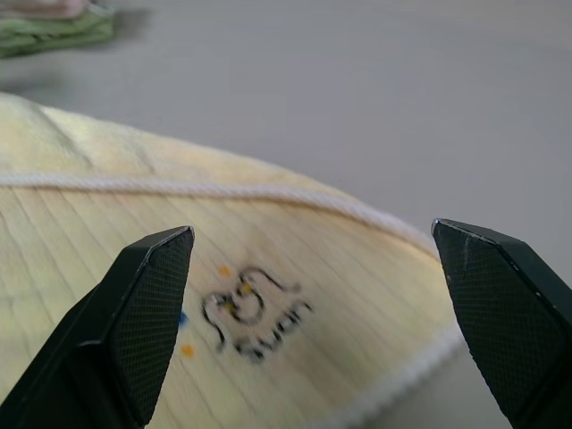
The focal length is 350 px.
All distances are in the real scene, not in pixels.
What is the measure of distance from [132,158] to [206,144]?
0.06 m

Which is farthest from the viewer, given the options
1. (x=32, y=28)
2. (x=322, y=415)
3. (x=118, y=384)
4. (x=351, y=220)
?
(x=32, y=28)

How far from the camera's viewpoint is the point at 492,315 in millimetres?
76

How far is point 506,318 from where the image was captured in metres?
0.07

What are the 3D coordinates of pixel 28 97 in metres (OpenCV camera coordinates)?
(-0.274, -0.125, 0.376)

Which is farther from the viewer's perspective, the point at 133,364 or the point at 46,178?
the point at 46,178

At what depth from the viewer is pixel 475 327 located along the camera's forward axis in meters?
0.08

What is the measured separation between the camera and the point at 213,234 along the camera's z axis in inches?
8.21

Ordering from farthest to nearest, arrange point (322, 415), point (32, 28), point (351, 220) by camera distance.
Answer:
1. point (32, 28)
2. point (351, 220)
3. point (322, 415)

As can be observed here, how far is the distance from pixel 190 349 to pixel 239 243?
63 millimetres

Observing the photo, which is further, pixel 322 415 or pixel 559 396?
pixel 322 415

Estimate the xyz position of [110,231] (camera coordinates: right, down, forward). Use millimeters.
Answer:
(-106, 11, 216)

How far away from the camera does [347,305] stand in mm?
173

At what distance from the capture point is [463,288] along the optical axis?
88 mm

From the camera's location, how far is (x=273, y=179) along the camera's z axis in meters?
0.24

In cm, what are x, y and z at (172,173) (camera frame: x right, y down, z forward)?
(-7.6, -2.8, 24.5)

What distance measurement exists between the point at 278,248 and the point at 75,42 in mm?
433

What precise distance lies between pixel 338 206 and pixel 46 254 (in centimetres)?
18.1

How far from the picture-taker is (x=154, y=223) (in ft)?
0.71

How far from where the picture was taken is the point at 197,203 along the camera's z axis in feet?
0.74

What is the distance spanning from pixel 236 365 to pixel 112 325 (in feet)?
0.36

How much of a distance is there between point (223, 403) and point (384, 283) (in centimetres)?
9.4

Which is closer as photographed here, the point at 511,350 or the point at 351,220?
the point at 511,350
